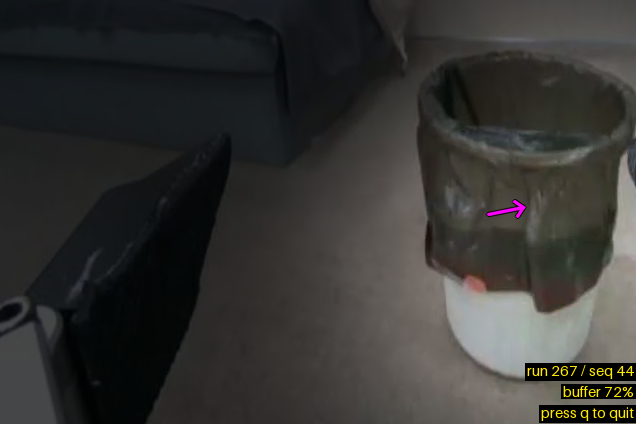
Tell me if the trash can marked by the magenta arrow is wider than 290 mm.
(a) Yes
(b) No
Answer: (b)
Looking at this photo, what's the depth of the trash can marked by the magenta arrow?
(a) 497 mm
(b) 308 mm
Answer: (a)
